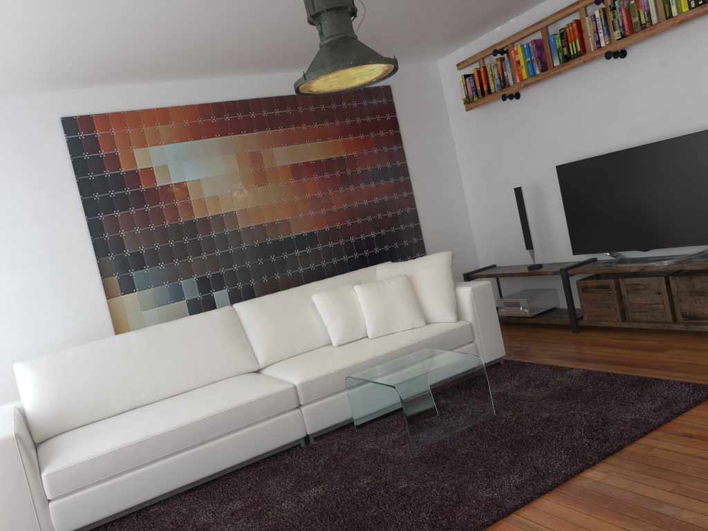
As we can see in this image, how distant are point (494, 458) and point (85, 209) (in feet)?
10.4

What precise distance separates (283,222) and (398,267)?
1.12 meters

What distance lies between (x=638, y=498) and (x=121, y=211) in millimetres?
3655

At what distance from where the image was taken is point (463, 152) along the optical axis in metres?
5.81

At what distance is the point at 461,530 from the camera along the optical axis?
2216 millimetres

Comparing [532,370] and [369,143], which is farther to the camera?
[369,143]

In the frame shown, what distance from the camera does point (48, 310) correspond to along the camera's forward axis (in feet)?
13.5

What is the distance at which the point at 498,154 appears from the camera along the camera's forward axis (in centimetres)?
543

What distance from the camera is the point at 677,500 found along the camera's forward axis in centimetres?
213

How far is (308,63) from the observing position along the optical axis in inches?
194

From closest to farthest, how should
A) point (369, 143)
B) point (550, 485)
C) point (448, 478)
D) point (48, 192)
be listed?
point (550, 485) → point (448, 478) → point (48, 192) → point (369, 143)

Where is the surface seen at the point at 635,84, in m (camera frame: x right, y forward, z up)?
(1.93, 4.19, 1.24)

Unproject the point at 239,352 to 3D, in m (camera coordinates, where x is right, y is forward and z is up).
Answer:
(-0.72, 3.85, -0.54)

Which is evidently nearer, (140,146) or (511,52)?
(140,146)

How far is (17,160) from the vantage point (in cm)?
407

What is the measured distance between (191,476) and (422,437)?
1.19 metres

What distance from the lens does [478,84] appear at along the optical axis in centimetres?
519

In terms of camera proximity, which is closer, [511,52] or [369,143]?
[511,52]

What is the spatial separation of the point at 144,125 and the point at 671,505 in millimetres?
3982

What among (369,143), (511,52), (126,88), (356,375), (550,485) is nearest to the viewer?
(550,485)

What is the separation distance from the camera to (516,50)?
477cm

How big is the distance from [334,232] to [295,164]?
0.66 metres

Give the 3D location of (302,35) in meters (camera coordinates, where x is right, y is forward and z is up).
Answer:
(-0.35, 4.20, 1.57)
